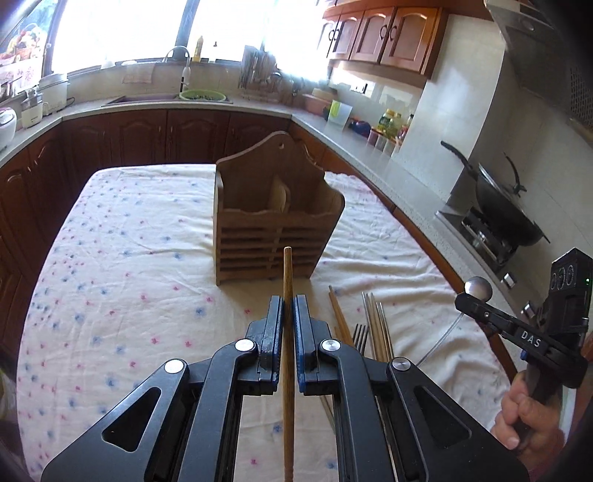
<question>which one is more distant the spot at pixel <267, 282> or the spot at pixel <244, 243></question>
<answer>The spot at pixel <267, 282>.</answer>
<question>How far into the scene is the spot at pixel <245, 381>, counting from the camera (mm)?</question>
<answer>68mm.</answer>
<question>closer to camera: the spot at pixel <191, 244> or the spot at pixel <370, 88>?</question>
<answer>The spot at pixel <191, 244>.</answer>
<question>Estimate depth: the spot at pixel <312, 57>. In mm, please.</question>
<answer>1457mm.</answer>
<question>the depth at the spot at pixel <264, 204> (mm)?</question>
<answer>293mm.</answer>
